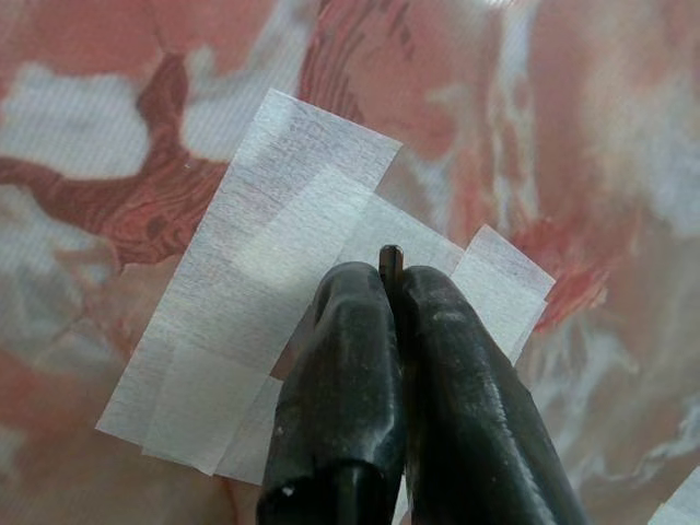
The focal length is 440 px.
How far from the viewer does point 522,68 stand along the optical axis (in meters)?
0.113

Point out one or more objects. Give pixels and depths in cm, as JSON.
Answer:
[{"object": "small dark hook", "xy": [389, 259], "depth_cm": 11.2}]

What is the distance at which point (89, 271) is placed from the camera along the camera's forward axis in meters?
0.101

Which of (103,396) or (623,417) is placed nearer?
(103,396)

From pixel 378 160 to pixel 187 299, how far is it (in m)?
0.059

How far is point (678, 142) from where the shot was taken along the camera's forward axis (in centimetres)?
13.2

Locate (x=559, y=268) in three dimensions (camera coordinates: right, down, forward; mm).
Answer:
(67, 4, 136)

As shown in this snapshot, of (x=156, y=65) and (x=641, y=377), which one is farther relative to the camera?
(x=641, y=377)

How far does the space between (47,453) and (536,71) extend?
0.526 feet

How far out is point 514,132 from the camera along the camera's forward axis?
0.118 meters

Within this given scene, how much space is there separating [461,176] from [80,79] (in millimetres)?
91

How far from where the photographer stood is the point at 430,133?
0.112 meters

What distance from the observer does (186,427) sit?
118mm

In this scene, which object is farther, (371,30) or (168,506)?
(168,506)

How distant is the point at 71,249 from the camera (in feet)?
0.323

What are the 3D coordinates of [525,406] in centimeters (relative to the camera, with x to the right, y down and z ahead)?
(2.5, 2.1, 6.1)

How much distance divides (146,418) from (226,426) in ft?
0.069

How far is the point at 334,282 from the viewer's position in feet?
0.330
